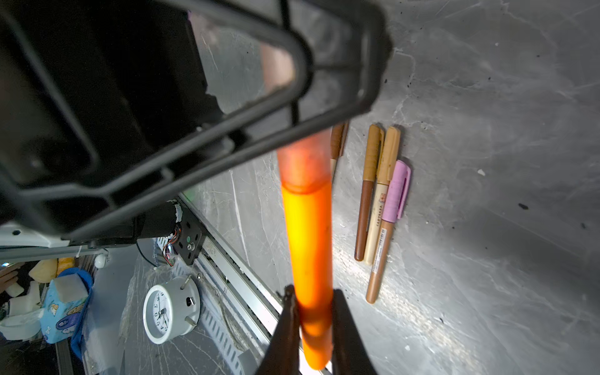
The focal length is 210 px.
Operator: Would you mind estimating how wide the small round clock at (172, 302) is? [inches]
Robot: 3.9 in
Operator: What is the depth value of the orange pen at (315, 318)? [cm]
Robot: 7.9 cm
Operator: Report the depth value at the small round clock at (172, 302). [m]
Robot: 0.324 m
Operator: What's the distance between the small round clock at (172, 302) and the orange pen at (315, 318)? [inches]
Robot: 13.7 in
